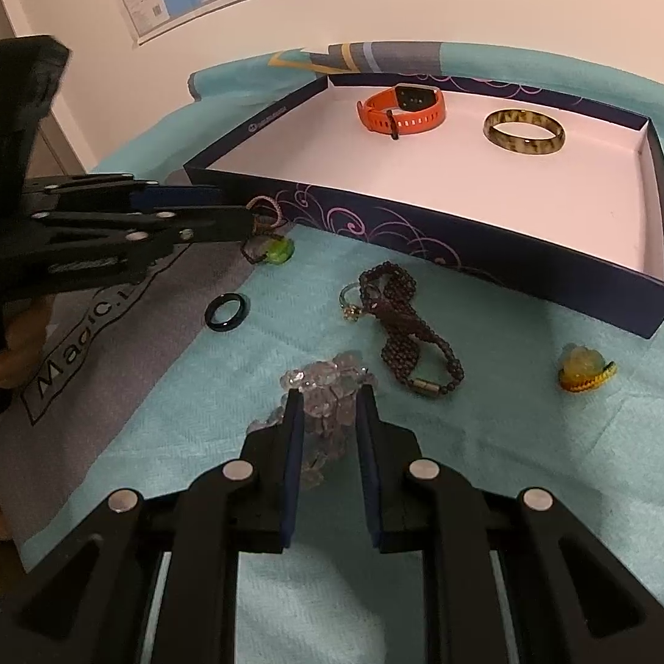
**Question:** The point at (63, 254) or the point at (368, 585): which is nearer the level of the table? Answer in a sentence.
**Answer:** It's the point at (368, 585).

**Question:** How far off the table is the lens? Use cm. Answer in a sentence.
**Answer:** The camera is at 12.6cm.

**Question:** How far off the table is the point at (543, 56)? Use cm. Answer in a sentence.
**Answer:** Its height is 4.0cm.

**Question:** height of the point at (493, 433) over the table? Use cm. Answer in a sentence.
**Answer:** Its height is 0.0cm.

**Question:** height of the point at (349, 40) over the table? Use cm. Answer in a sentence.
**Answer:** Its height is 4.6cm.

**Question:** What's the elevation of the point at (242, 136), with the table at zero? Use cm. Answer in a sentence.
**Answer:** It's 2.2cm up.

